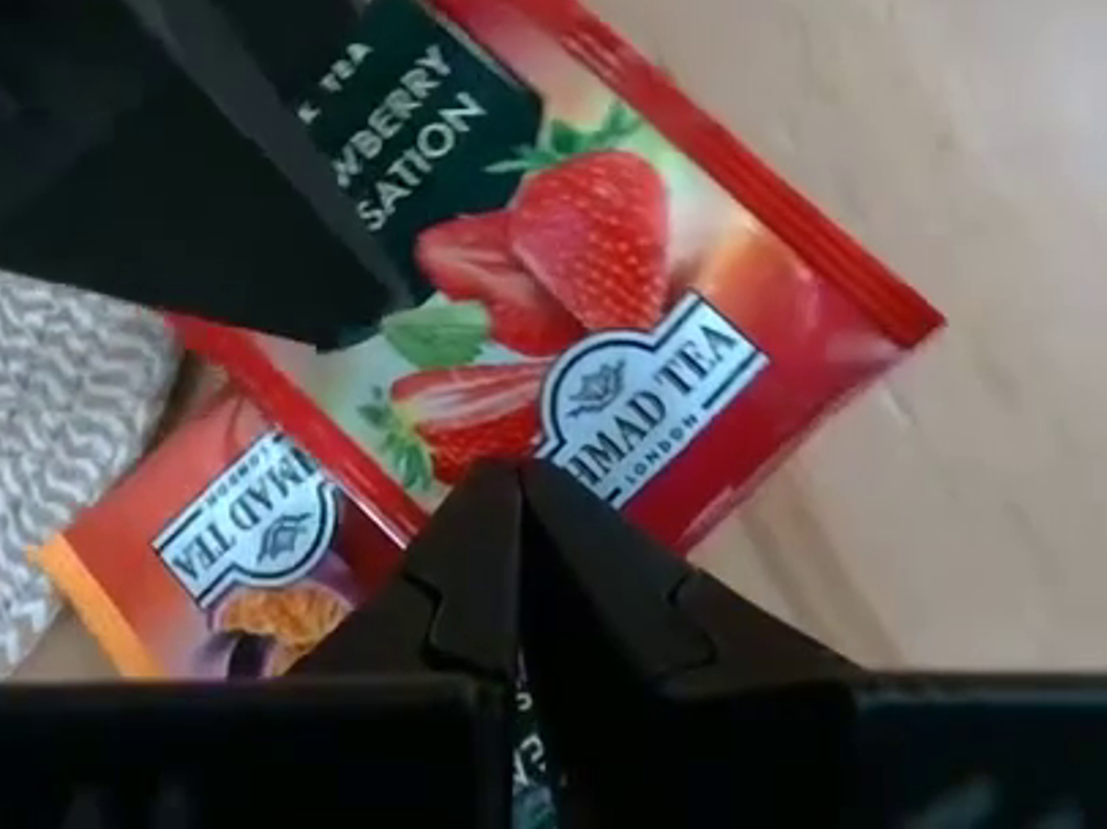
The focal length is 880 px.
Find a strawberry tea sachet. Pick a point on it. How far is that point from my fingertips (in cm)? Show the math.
Where the fingertips would meet: pixel (529, 487), depth ≈ 10.9 cm
Strawberry tea sachet: pixel (653, 320), depth ≈ 10.5 cm
Forward = object depth - fingertip depth = 10.5 - 10.9 = -0.4 cm
Right of the fingertips ≈ 1.4 cm
Down from the fingertips ≈ -2.0 cm
Distance = sqrt(forward^2 + right^2 + down^2) = sqrt((-0.4)^2 + 1.4^2 + (-2.0)^2) = 2.5 cm
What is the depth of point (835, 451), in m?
0.103
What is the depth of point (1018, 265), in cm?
9.8
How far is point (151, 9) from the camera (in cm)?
6.2
